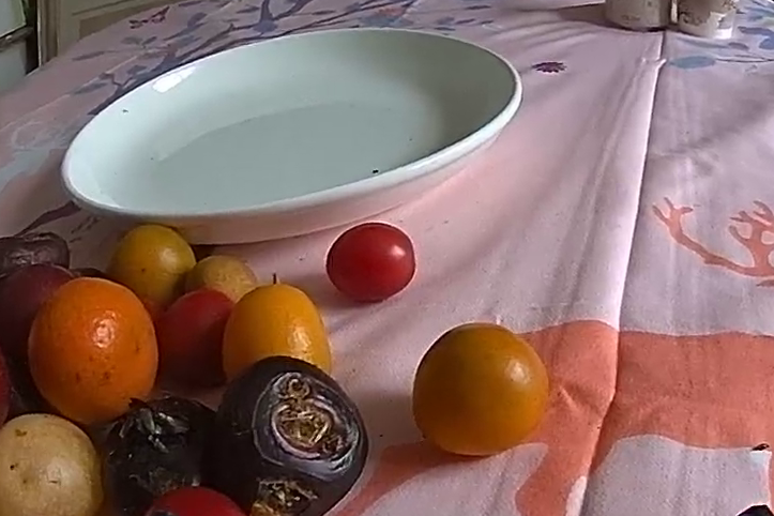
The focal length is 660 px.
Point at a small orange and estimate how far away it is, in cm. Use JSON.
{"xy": [95, 342], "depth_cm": 17.0}
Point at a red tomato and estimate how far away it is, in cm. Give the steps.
Position in the image: (368, 264)
Edges: (327, 261), (414, 261)
Size in the image = 414 - 327 = 87 px
Real size ≈ 3.3 cm
Distance from the camera = focal length × real size / size in the image = 660 × 3.3 / 87 = 25.0 cm
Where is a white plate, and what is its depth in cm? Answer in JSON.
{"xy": [321, 130], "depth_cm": 37.1}
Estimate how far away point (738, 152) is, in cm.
33.7
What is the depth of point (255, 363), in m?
0.18
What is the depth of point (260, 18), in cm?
64.3
